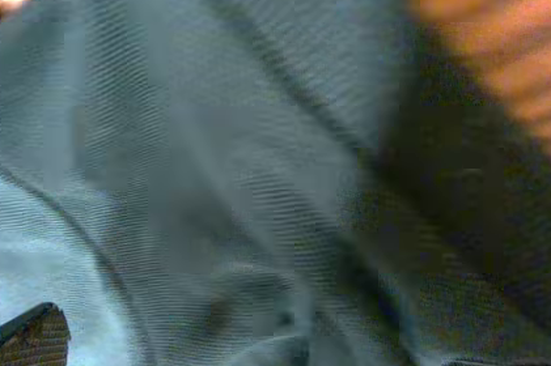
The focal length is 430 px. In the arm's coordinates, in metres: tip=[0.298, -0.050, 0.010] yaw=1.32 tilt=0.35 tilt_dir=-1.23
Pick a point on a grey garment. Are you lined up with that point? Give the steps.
Grey garment: pixel (198, 158)
Going straight down, the gripper lands at: (265, 278)
Offset right in the picture ≈ -0.018 m
Offset up in the picture ≈ 0.029 m
Picture right, in the arm's axes = (cos(yaw), sin(yaw)) = (cos(1.32), sin(1.32)) = (0.248, 0.969)
Picture up, in the arm's axes = (-sin(yaw), cos(yaw)) = (-0.969, 0.248)
Move = offset right · picture right + offset up · picture up = -0.018 · (0.248, 0.969) + 0.029 · (-0.969, 0.248) = (-0.033, -0.010) m
Target = tip + move = (0.298, -0.050) + (-0.033, -0.010) = (0.265, -0.060) m
Distance to move = √((-0.033)² + (-0.010)²) = 0.034 m
Lined up (within 0.02 m)? 0.034 ≥ 0.02, so no
